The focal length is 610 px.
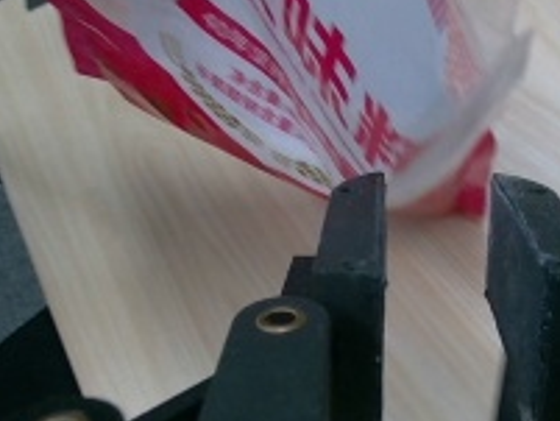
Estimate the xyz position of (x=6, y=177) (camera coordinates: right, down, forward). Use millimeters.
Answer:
(-139, -18, 343)

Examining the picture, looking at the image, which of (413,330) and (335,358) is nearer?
(335,358)

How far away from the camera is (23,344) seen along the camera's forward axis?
0.40 metres

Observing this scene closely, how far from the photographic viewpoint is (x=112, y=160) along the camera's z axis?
0.32 metres

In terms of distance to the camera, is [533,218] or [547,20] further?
[547,20]

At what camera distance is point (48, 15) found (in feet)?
1.35

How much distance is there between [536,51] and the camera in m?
0.27

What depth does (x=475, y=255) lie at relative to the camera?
0.747ft

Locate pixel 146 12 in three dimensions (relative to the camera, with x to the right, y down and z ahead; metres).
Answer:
(-0.032, -0.049, 0.156)

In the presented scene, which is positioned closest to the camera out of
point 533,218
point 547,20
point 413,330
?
point 533,218

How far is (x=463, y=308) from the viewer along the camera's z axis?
219mm

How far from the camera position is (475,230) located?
0.765ft

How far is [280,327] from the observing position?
71 mm

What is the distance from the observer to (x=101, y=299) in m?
0.28

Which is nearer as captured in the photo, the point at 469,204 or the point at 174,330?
the point at 469,204

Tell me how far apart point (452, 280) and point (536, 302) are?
156 mm

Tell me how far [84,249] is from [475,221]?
178 mm

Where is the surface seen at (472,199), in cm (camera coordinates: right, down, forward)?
(7.6, -0.4, 23.1)

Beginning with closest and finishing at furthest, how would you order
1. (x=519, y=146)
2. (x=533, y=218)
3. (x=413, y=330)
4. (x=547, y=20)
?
1. (x=533, y=218)
2. (x=413, y=330)
3. (x=519, y=146)
4. (x=547, y=20)

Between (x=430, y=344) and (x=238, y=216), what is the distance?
10.5 cm

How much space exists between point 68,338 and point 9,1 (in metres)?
0.27

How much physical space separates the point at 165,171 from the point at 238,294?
0.268 ft

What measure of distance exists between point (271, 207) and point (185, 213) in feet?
0.14
